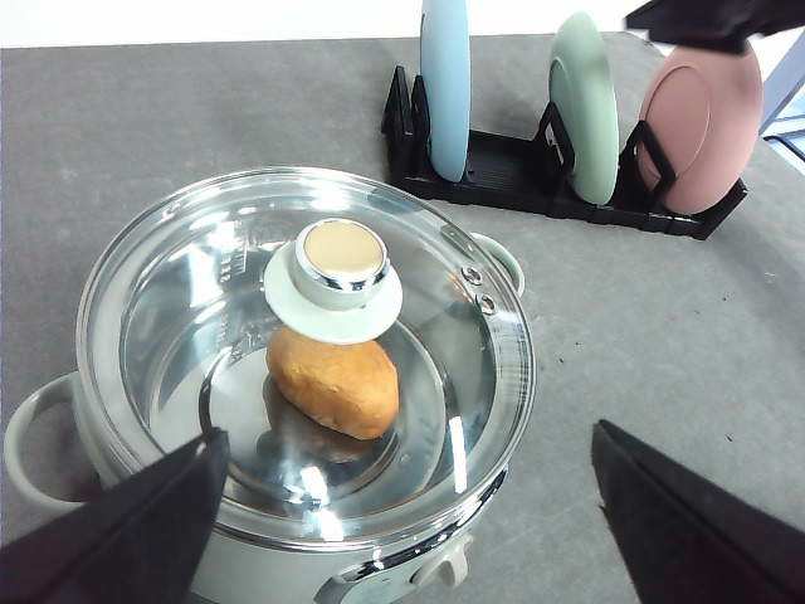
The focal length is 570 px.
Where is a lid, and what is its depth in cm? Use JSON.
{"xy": [183, 313], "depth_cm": 35.7}
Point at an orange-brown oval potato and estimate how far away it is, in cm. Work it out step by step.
Pixel: (342, 386)
Opposite edges: (272, 374), (397, 395)
Size in the image = √((397 − 272)² + (395 − 374)²) = 127 px
True size ≈ 8.0 cm
Depth = focal length × true size ÷ size in the image = 570 × 8.0 ÷ 127 = 35.9 cm
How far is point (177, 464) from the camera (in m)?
0.105
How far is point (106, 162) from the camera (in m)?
0.537
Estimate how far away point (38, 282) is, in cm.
44.2
